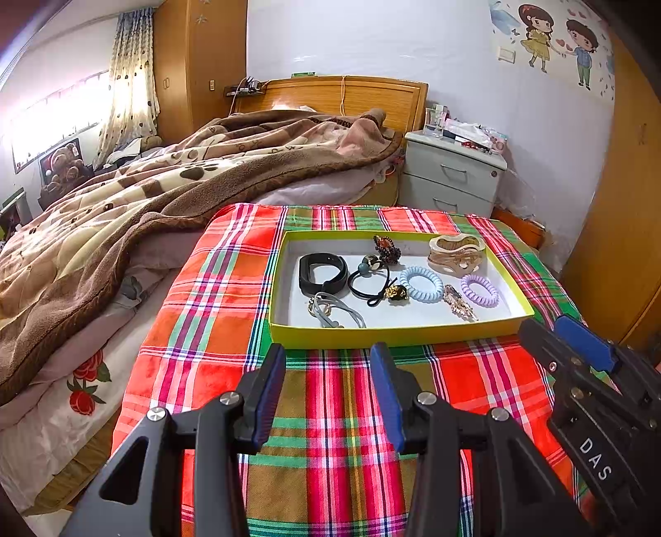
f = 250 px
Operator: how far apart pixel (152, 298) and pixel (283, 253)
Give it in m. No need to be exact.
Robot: 0.30 metres
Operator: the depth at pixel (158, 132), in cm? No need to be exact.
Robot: 168 centimetres
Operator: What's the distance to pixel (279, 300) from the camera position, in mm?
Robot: 252 millimetres
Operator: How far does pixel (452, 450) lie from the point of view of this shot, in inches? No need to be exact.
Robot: 2 inches
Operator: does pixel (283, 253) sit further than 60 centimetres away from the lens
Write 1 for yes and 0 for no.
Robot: 0
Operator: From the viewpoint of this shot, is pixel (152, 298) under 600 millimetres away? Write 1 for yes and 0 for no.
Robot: 1
